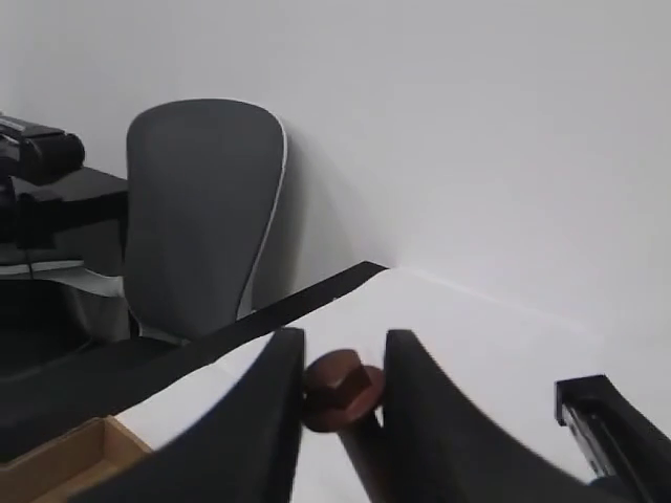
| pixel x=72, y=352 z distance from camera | 1.787 metres |
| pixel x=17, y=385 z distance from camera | 1.063 metres |
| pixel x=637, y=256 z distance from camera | 0.663 metres |
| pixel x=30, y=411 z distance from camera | 0.986 metres |
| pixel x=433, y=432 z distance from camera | 0.076 metres |
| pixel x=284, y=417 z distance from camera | 0.091 metres |
